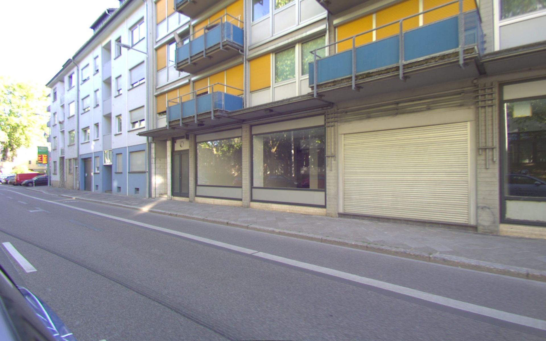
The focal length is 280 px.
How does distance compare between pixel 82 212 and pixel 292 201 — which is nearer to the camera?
pixel 292 201

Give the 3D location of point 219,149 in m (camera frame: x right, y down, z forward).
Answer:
(-2.67, -1.04, 15.51)

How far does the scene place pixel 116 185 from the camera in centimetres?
2106

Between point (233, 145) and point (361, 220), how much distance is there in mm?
8601

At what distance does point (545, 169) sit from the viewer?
52.1ft

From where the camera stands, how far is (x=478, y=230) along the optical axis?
6.58 m

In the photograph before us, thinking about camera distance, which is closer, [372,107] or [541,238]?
[541,238]

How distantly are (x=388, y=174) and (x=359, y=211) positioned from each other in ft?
4.49

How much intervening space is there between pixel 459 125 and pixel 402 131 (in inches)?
51.9

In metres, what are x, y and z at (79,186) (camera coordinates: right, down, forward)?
(-18.24, 1.59, 27.29)

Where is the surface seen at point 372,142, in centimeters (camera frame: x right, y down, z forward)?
(304, -77, 830)

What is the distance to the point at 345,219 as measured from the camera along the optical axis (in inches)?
346

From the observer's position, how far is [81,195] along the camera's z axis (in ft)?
77.4

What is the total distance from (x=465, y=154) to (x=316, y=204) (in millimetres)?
4414

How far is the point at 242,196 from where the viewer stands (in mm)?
11782

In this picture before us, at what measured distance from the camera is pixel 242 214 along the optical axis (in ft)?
34.4

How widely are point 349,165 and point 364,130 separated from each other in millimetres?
1123

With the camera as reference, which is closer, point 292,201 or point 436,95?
point 436,95

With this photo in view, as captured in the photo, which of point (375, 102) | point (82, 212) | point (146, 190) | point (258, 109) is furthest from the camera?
point (146, 190)

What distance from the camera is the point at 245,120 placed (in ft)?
38.2

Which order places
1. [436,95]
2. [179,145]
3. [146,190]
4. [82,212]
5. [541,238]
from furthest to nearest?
1. [146,190]
2. [179,145]
3. [82,212]
4. [436,95]
5. [541,238]

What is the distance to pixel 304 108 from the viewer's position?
31.2ft

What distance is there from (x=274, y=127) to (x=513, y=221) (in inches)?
292
